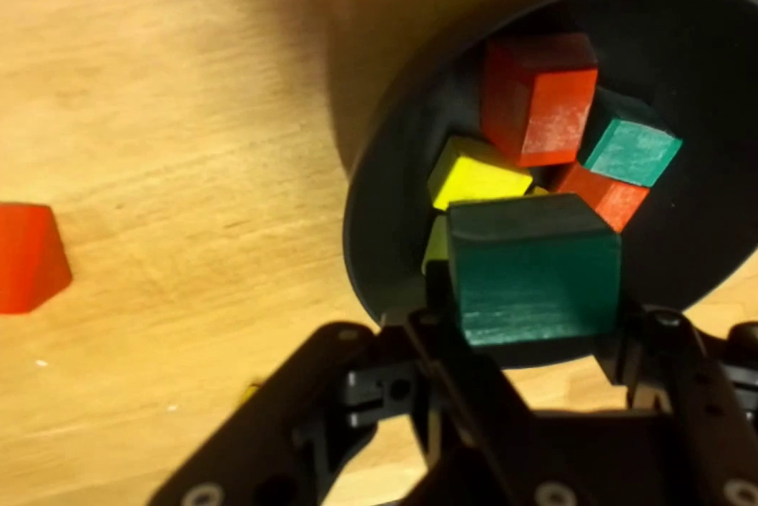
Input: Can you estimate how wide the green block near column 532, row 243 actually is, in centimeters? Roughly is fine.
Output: 4 cm.
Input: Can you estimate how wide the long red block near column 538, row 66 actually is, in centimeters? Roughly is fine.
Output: 5 cm.
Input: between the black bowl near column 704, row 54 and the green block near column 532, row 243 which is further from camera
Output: The black bowl.
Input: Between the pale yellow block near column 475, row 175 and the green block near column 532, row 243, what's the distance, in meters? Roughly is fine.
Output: 0.10 m.
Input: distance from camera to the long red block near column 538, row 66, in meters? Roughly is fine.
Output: 0.18 m.
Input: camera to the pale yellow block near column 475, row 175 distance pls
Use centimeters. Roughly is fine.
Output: 23 cm.
